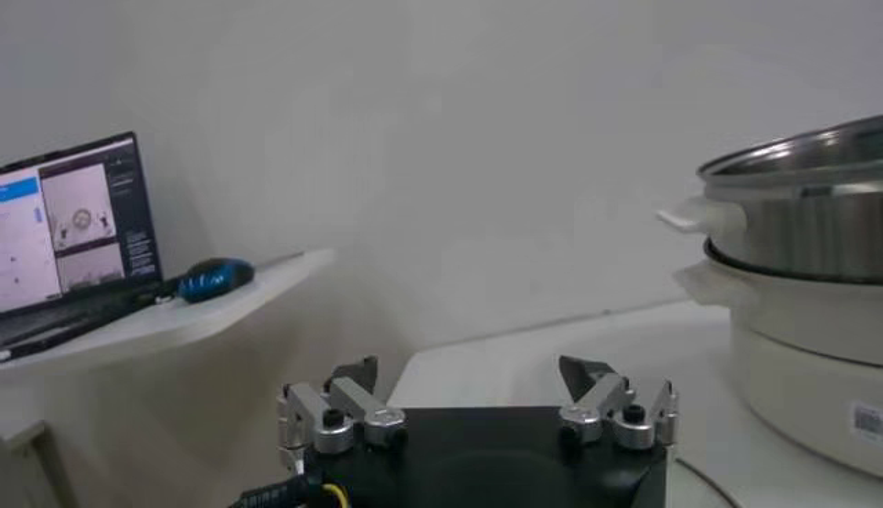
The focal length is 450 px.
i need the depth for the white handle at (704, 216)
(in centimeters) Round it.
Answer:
35 centimeters
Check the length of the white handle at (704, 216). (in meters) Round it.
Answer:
0.07 meters
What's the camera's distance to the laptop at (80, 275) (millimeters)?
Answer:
711 millimeters
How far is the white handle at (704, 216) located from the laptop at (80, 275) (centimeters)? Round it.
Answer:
86 centimeters
